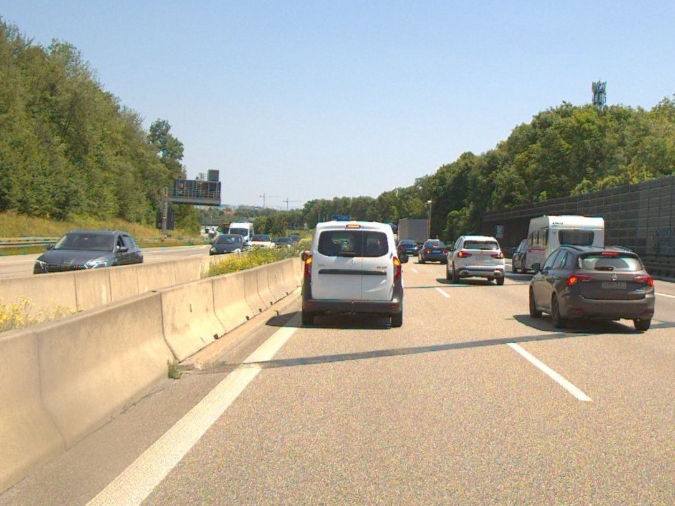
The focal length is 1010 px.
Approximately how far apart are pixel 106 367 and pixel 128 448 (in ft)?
5.14

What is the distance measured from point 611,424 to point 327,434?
96.0 inches

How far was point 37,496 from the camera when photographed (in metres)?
6.05

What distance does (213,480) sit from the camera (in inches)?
255

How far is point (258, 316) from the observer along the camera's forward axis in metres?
18.3

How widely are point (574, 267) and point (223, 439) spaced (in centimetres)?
1125

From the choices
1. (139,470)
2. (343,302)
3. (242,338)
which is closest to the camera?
(139,470)

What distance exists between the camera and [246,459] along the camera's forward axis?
7.05 m

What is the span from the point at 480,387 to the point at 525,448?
297cm

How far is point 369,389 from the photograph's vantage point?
10.3m

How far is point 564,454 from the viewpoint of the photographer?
7.12 metres

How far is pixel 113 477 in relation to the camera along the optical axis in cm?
651

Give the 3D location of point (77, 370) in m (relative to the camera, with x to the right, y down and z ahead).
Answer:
(-2.01, 0.87, 8.02)

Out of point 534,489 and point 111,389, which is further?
point 111,389

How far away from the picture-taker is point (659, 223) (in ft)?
173

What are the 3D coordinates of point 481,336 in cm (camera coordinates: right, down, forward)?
(233, 129, 1623)

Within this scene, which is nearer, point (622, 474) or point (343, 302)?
point (622, 474)

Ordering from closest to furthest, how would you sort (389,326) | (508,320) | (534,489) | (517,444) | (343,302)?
(534,489)
(517,444)
(343,302)
(389,326)
(508,320)

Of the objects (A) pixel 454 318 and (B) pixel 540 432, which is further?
(A) pixel 454 318

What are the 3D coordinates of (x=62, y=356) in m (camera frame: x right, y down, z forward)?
(-2.02, 0.73, 7.65)

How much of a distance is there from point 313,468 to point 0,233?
6723cm

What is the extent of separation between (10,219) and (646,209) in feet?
158

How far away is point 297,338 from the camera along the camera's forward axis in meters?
15.5
